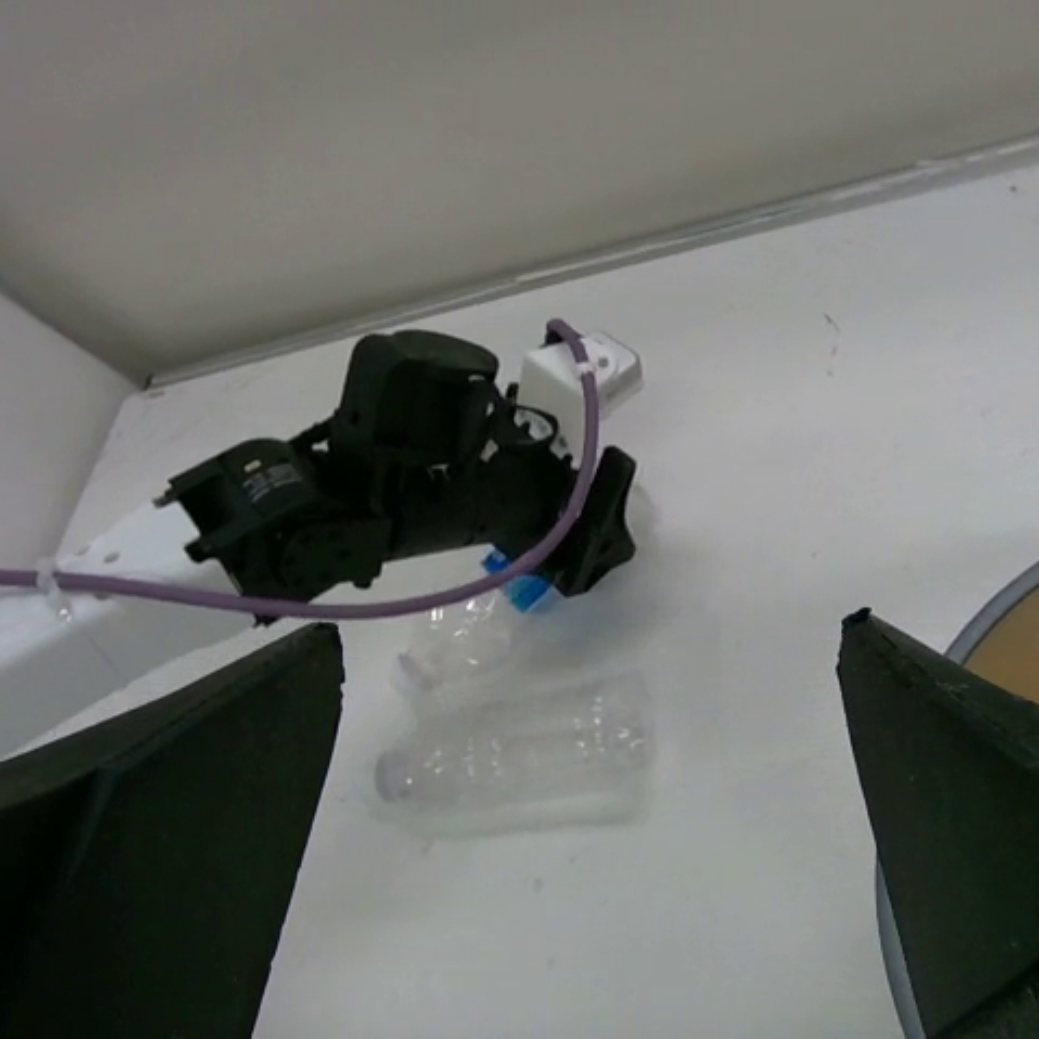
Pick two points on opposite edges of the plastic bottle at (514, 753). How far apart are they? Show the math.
Physical span ≈ 7.1 cm
Endpoints: (507, 702), (522, 803)
Span in the image = √((522 − 507)² + (803 − 702)²) = 102 px
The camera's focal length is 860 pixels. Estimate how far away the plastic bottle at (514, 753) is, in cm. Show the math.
Depth = focal length × physical span ÷ span in the image = 860 × 7.1 ÷ 102 = 59.9 cm
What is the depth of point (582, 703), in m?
0.587
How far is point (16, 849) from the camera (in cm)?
6.9
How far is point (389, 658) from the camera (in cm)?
67.3
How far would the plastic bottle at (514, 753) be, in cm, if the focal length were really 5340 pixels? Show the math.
Depth = focal length × physical span ÷ span in the image = 5340 × 7.1 ÷ 102 = 371.7 cm
